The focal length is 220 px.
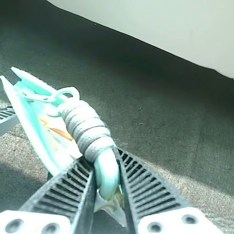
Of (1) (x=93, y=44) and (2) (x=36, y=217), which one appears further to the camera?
(1) (x=93, y=44)

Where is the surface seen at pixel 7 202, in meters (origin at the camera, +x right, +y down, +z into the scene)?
(-0.149, 0.116, 0.306)

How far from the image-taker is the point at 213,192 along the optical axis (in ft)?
1.128

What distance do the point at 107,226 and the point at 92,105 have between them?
0.644ft

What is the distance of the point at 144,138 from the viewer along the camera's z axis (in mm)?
375

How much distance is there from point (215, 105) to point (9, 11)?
18.51 inches

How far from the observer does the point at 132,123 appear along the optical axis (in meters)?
0.386

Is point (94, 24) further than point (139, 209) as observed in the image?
Yes

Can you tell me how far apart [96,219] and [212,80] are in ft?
1.137

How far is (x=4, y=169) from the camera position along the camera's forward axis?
0.326m

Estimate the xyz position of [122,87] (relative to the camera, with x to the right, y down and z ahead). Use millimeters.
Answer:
(11, -58, 421)

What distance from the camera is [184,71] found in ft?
1.491

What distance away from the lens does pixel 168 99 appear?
41.8 cm

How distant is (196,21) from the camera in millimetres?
380

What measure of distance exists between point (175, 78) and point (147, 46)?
3.81 inches

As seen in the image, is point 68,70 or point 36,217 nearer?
point 36,217

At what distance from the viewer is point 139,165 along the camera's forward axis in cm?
11.0
